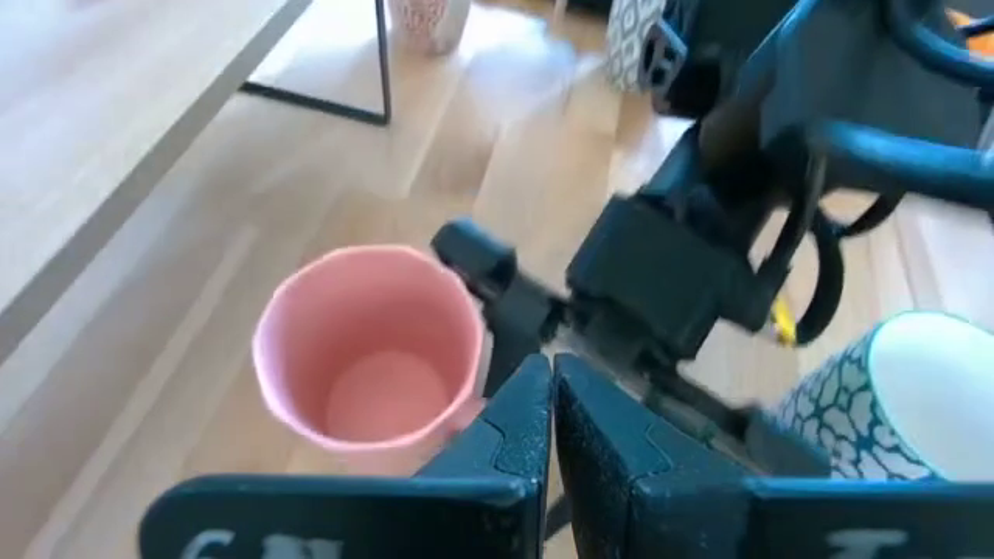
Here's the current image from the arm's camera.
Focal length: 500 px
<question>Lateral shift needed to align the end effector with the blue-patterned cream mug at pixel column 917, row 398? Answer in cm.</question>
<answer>Right by 16.3 cm</answer>
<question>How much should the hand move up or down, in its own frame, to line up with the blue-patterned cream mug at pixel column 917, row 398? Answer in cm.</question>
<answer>Down by 6.0 cm</answer>
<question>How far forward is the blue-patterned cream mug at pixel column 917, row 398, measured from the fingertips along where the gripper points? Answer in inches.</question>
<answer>3.3 in</answer>
